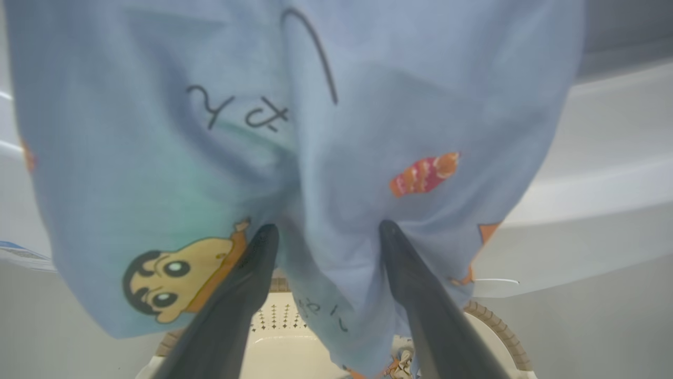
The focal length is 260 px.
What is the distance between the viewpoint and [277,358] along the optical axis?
11.22 inches

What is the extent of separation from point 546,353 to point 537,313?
0.053m

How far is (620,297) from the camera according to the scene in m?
0.430

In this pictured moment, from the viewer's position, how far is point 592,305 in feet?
1.342

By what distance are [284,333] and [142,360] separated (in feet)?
0.475

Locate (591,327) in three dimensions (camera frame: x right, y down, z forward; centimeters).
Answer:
(40.1, 22.2, 38.6)

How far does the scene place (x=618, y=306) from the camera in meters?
0.418

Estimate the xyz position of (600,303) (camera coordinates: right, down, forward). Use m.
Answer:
(0.443, 0.197, 0.413)

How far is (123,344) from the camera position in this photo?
0.852ft

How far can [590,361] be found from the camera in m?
0.354

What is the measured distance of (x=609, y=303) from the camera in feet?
1.368

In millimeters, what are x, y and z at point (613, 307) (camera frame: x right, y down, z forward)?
(470, 206, 415)

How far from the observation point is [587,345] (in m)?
0.367

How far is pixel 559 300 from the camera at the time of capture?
1.311 ft

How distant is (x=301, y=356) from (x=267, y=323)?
60 millimetres

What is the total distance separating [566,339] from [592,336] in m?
0.057
